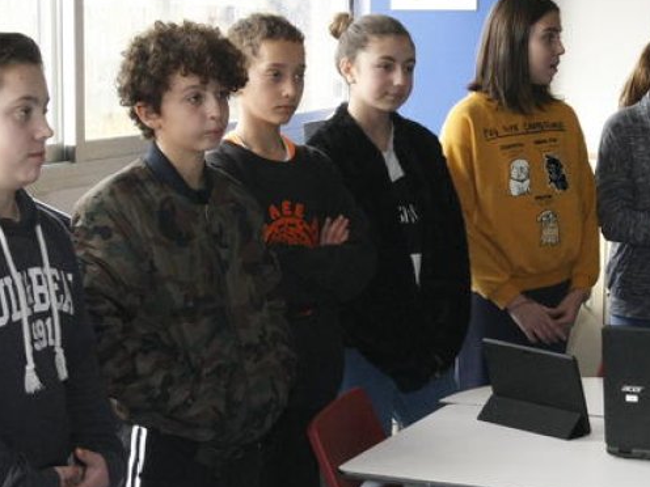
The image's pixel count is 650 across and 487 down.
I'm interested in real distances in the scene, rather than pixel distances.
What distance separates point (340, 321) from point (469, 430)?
50cm

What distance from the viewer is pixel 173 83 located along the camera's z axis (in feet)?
9.30

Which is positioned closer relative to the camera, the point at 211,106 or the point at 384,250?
the point at 211,106

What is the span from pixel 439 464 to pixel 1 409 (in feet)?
2.70

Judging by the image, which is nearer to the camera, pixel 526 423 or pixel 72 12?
pixel 526 423

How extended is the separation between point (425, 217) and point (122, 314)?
1.04m

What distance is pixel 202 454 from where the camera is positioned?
9.20 feet

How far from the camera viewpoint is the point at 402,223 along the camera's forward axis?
3541 mm

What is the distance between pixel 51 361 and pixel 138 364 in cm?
24

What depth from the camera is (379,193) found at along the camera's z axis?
349cm

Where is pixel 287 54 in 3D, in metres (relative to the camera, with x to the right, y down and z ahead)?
(-0.08, -0.40, 3.18)

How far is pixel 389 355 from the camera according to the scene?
349 cm

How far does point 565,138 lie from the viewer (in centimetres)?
384

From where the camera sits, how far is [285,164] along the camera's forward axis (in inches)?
127

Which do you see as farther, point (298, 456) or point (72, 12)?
point (72, 12)

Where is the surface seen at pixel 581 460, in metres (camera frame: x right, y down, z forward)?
(0.48, 0.41, 2.80)

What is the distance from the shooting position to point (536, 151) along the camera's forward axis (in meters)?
3.78

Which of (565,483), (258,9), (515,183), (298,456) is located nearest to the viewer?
(565,483)

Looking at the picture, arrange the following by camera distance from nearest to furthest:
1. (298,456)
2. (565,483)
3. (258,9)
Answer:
(565,483) < (298,456) < (258,9)

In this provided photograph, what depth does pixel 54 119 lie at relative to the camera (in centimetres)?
415

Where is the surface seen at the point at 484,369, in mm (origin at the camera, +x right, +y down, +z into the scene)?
(427, 340, 4044)

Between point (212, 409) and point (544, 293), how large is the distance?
1322 millimetres

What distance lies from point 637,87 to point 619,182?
34 cm
